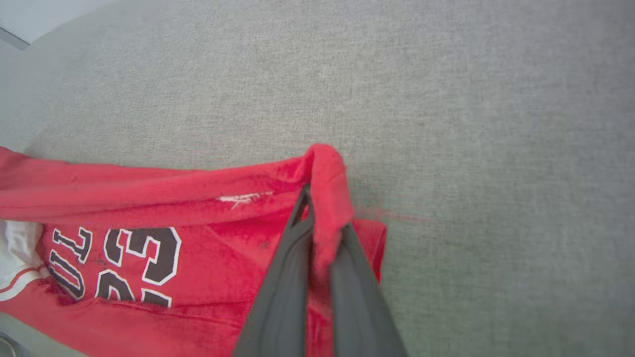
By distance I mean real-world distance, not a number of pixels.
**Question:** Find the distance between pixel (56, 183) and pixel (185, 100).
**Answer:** They're about 16 centimetres apart.

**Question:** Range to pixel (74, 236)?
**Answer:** Depth: 21 centimetres.

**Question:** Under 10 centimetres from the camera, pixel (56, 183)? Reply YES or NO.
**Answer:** NO.

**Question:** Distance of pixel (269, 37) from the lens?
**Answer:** The depth is 21 centimetres.

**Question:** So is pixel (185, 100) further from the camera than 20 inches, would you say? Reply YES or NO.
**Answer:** NO.

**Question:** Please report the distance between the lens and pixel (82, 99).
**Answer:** The camera is 27 centimetres from pixel (82, 99).

